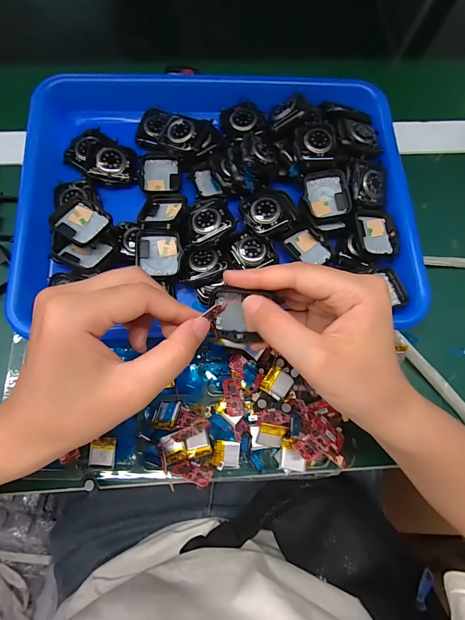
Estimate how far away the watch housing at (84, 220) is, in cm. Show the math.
Edge pixels: (58, 208), (100, 235)
True size ≈ 4.0 cm
Size in the image = √((100 − 58)² + (235 − 208)²) = 50 px
Focal length ≈ 340 px
Depth = focal length × true size / size in the image = 340 × 4.0 / 50 = 27.2 cm
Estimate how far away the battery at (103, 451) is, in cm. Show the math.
Edge pixels: (102, 437), (102, 468)
True size ≈ 2.4 cm
Size in the image = 468 − 437 = 31 px
Depth = focal length × true size / size in the image = 340 × 2.4 / 31 = 26.3 cm
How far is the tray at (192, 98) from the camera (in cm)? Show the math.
Edge pixels: (15, 218), (414, 210)
True size ≈ 35.2 cm
Size in the image = √((414 − 15)² + (218 − 210)²) = 399 px
Depth = focal length × true size / size in the image = 340 × 35.2 / 399 = 30.0 cm
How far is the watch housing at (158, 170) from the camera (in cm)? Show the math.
Edge pixels: (140, 175), (181, 175)
True size ≈ 3.7 cm
Size in the image = 181 − 140 = 41 px
Depth = focal length × true size / size in the image = 340 × 3.7 / 41 = 30.7 cm
